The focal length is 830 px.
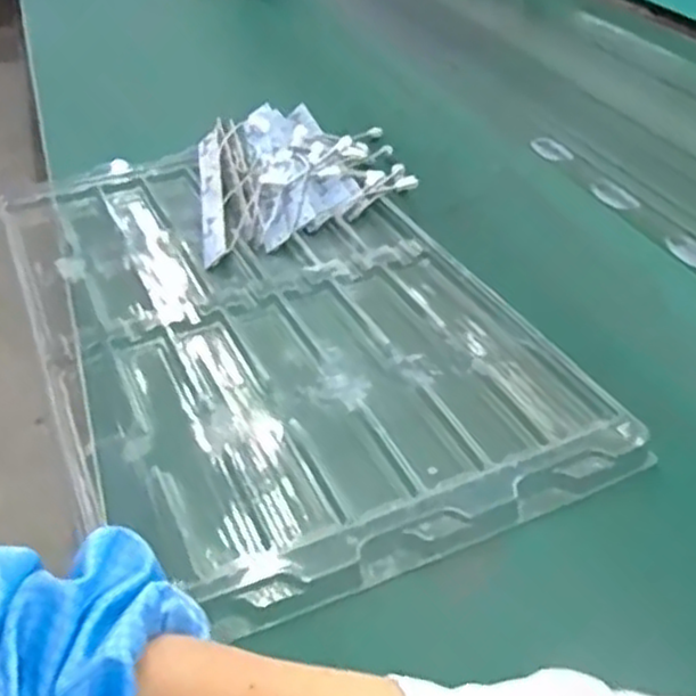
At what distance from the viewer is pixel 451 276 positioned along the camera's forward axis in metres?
0.632

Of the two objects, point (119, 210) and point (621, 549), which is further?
point (119, 210)

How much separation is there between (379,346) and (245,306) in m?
0.115

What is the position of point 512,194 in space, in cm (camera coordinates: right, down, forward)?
(14.6, -13.7, 74.3)

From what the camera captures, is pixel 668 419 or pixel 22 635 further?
pixel 668 419

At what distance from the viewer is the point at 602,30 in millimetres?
1084

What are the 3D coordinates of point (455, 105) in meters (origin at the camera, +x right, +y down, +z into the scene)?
(0.120, -0.272, 0.933)

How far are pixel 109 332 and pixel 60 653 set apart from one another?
337 millimetres

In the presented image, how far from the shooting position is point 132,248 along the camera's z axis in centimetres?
68.3

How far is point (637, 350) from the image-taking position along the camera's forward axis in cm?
58.1

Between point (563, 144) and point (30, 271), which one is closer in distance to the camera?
point (30, 271)

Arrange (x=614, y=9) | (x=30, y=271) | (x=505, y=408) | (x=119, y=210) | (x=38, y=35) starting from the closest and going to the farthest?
(x=505, y=408) < (x=30, y=271) < (x=119, y=210) < (x=614, y=9) < (x=38, y=35)

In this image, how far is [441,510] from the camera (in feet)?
1.447

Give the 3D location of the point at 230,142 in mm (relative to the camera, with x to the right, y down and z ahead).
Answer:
(-109, -190, 763)

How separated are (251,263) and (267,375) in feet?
0.468

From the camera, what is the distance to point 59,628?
0.944 ft

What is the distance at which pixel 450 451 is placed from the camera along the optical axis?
49.5cm

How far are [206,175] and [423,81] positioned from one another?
37.6cm

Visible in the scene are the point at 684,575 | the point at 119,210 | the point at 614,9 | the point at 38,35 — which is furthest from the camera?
the point at 38,35

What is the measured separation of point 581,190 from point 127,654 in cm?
61.8

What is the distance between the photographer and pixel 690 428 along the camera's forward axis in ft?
1.738

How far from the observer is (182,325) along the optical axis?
599mm
